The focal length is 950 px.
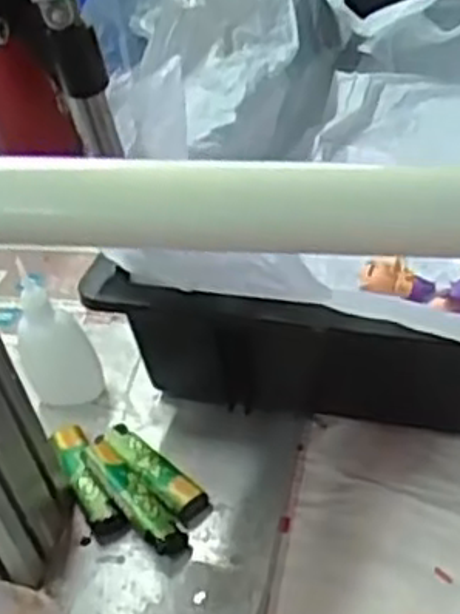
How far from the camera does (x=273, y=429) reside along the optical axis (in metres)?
0.54

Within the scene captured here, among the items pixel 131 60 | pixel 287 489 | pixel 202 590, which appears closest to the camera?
pixel 202 590

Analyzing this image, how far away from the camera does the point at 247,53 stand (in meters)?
0.69

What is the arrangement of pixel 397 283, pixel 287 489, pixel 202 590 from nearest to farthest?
pixel 202 590 < pixel 287 489 < pixel 397 283

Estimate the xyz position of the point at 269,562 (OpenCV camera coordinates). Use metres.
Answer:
(0.020, 0.127, 0.472)

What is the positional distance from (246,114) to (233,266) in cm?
16.7

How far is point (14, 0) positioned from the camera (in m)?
0.42

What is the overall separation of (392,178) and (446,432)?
33.9cm

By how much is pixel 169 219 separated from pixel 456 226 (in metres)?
0.06

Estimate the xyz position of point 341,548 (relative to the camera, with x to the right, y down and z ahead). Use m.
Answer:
(0.057, 0.123, 0.480)

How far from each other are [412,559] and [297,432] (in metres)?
0.11

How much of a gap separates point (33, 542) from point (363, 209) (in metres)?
0.34

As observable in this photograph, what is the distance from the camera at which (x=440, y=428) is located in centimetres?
51.8

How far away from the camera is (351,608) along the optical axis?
458 millimetres

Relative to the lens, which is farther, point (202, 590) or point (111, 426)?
point (111, 426)

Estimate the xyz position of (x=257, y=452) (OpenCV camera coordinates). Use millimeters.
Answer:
(15, 82, 532)

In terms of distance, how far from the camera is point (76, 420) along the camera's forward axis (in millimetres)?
582

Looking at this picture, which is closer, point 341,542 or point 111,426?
point 341,542

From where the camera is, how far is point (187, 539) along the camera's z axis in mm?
493

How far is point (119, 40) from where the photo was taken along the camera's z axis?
788mm

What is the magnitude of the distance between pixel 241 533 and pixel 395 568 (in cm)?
8.0

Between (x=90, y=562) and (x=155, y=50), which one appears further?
(x=155, y=50)

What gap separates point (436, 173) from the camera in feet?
0.66
